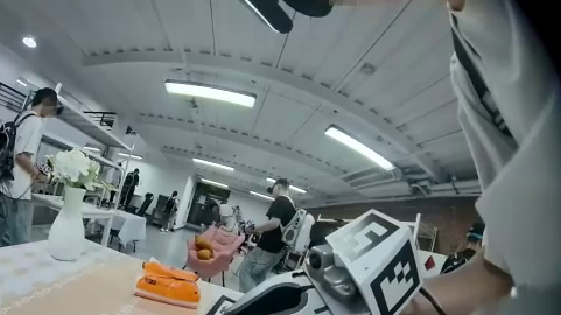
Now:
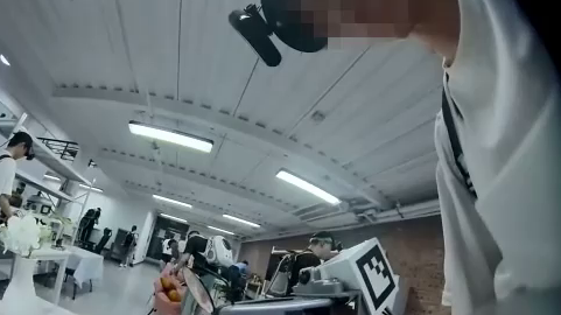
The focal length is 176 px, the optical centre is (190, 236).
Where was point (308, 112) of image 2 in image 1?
[357, 64]
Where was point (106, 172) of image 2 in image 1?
[145, 138]
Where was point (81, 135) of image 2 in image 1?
[117, 103]
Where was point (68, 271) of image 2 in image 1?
[113, 231]
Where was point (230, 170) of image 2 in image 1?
[274, 129]
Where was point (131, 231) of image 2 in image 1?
[171, 197]
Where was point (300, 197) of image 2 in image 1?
[351, 160]
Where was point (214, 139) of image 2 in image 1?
[256, 93]
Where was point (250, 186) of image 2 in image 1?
[296, 146]
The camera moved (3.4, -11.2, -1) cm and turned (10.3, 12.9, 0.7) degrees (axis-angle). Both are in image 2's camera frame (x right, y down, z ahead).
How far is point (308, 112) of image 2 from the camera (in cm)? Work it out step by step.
In image 1: (357, 64)
Lens distortion: too large to triangulate
Estimated depth: about 150.7 cm
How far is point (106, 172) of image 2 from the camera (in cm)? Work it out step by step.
In image 1: (145, 138)
Lens distortion: too large to triangulate
Estimated depth: about 442.5 cm
